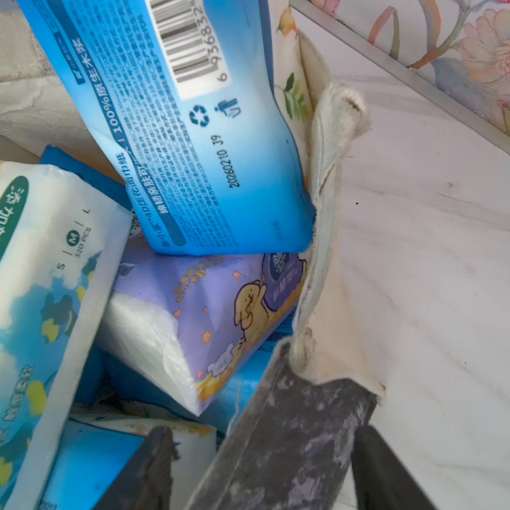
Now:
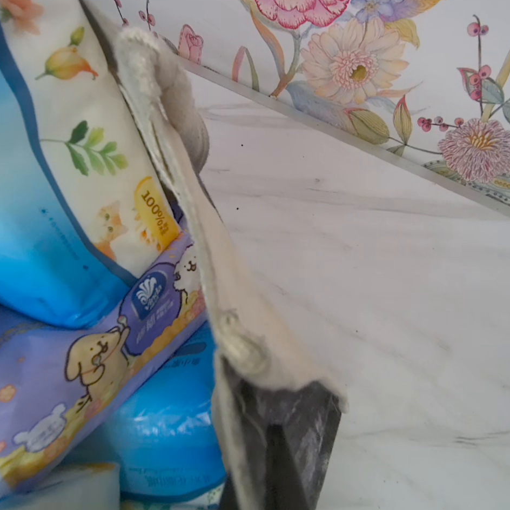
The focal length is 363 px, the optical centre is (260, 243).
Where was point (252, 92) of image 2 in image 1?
[388, 60]
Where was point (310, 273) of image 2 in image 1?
[425, 290]
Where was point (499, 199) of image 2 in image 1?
out of view
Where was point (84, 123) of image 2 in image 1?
moved
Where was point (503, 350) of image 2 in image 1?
out of view
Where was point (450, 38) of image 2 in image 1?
out of view
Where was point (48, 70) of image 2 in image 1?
moved
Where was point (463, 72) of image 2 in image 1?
out of view
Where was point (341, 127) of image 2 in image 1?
[488, 118]
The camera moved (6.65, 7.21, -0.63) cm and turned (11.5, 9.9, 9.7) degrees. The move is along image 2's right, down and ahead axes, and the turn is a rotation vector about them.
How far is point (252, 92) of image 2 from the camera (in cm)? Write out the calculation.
Same point in image 1: (388, 60)
Lens distortion: small, but non-square pixels can throw off triangulation
Depth ~ 56.6 cm
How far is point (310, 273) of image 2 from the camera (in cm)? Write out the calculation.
Same point in image 1: (425, 290)
Lens distortion: small
With the camera's turn undone = (425, 290) rotated by (-11.5, -9.9, -9.7) degrees = (370, 338)
Disparity in y = 338 - 273 = 65 px
Pixels from centre = 338 - 243 = 95 px
Depth = (focal length * move down - pixels from centre * move ahead) / disparity = (363 * 7.21 - 95 * (-0.63)) / 65 = (2617.23 - (-59.85)) / 65 = 2677.08 / 65 = 41.2 cm
